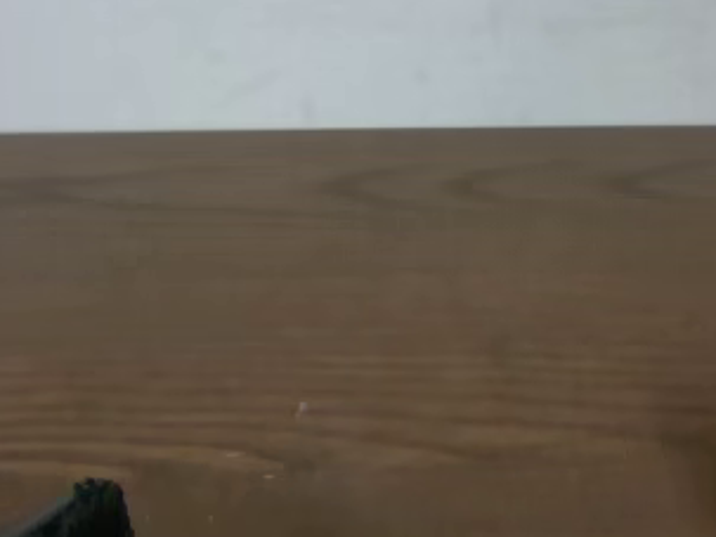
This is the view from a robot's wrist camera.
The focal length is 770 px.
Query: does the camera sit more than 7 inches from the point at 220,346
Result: yep
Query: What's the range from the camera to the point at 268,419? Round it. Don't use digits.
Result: fourteen inches
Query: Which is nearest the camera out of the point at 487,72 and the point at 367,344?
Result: the point at 367,344
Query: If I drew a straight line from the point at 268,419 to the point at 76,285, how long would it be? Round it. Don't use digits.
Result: six inches
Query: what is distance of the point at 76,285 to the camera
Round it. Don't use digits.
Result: eighteen inches
